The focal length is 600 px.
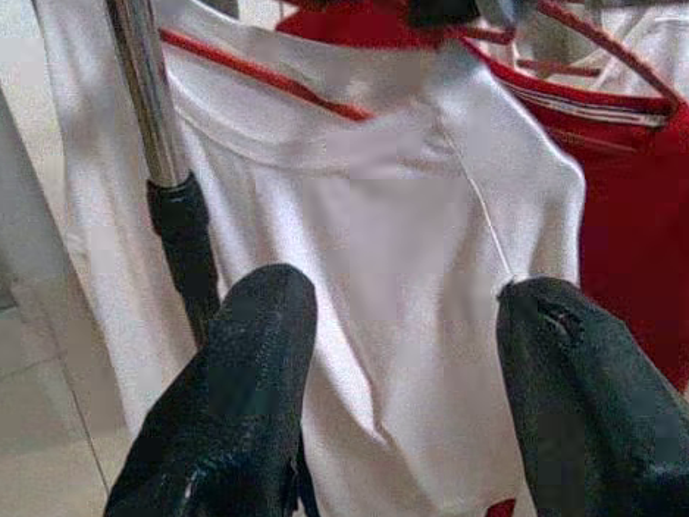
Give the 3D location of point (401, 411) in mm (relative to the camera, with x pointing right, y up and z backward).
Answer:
(37, -99, -385)

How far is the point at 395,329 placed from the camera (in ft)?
1.200

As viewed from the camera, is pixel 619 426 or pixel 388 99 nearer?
pixel 619 426

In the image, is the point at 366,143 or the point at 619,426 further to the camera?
the point at 366,143

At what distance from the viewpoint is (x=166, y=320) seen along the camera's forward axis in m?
0.442

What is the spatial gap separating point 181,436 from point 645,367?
5.2 cm

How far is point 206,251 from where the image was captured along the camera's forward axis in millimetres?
342

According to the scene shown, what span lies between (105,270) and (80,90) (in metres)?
0.135

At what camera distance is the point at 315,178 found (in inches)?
13.51

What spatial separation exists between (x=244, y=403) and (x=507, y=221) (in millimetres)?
253

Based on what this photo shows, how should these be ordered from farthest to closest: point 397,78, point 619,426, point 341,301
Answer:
point 341,301 > point 397,78 > point 619,426

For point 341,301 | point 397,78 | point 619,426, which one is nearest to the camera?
point 619,426

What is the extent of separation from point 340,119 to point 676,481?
0.937ft

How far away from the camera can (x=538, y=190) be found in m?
0.286

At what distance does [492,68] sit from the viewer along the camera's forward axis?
0.368 metres

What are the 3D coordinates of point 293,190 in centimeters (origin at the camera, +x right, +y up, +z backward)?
(-3.0, 4.0, -35.2)

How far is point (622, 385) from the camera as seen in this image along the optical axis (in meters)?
0.066

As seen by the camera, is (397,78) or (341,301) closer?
(397,78)

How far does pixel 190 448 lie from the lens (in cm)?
6.1

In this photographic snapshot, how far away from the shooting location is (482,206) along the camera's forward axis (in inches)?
11.90

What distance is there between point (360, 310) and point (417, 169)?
0.104 meters

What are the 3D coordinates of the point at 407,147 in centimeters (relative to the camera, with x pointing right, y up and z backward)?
(3.3, 5.7, -30.8)

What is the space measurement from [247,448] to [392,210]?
0.915ft
